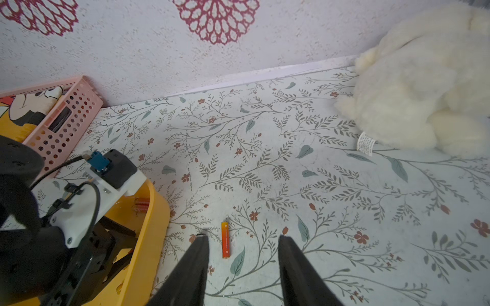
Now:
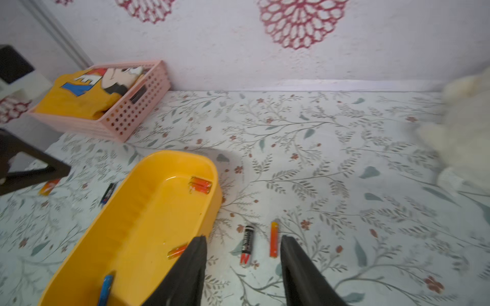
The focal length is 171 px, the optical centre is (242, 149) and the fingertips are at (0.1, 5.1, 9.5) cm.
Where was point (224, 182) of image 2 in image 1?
[172, 195]
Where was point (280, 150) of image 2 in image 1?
[225, 148]
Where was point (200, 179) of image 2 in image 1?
[143, 198]
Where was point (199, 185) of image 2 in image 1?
[143, 205]
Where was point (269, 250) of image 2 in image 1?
[222, 251]
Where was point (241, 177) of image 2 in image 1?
[189, 185]
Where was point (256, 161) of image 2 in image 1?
[203, 165]
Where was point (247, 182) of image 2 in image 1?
[195, 189]
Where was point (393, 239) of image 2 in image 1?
[328, 207]
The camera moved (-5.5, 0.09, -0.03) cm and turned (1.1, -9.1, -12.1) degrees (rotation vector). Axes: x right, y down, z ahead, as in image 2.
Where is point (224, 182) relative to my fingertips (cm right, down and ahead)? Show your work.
Same point in image 1: (172, 195)
Lens distortion: small
With the camera's turn undone = (172, 195) rotated by (-1.1, 9.1, 12.1) degrees = (194, 184)
Disparity in x = 194 - 224 = -30 px
Pixels from centre = 194 - 242 = -48 px
Depth = (focal length · move right - pixels from centre · move ahead) / disparity = (171 · (-5.5) - (-48) · (-0.03)) / (-30) = (-940.5 - 1.44) / (-30) = -941.94 / (-30) = 31.4 cm
Right of the camera ≈ -3.4 cm
Down from the camera ≈ 5.6 cm
From the fingertips = (right, down, depth) - fingertips = (-3.4, 5.6, 31.4) - (0.1, 5.1, 9.5) = (-3.5, 0.5, 21.9) cm
Between the fingers? no
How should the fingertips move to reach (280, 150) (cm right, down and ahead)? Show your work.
Same point in image 1: (225, 148)
Lens distortion: small
With the camera's turn undone = (225, 148) rotated by (-1.1, 9.1, 12.1) degrees = (252, 151)
Disparity in x = 252 - 280 = -28 px
Pixels from centre = 252 - 242 = 10 px
Depth = (focal length · move right - pixels from centre · move ahead) / disparity = (171 · (-5.5) - 10 · (-0.03)) / (-28) = (-940.5 - (-0.3)) / (-28) = -940.2 / (-28) = 33.6 cm
Right of the camera = (x - centre x) · depth / focal length = (280 - 242) · 33.6 / 171 = 7.5 cm
Down from the camera = (y - centre y) · depth / focal length = (150 - 149) · 33.6 / 171 = 0.2 cm
From the fingertips = (right, down, depth) - fingertips = (7.5, 0.2, 33.6) - (0.1, 5.1, 9.5) = (7.4, -4.9, 24.1) cm
Between the fingers? no
